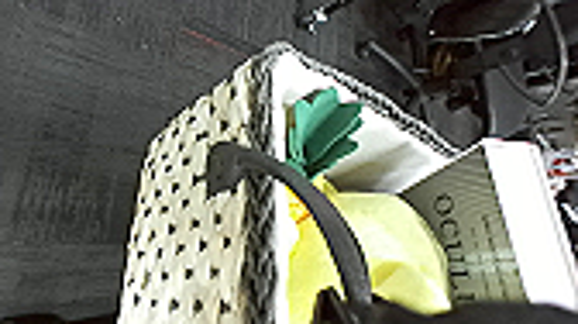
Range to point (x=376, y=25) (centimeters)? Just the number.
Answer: 144.2
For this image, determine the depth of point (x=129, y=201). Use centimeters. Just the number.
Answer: 70.9
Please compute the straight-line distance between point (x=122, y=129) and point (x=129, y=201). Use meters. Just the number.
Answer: 0.169
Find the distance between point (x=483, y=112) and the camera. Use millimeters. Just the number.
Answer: 1023
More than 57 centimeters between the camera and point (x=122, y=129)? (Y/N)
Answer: Y
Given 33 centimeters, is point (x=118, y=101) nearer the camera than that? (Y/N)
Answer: N
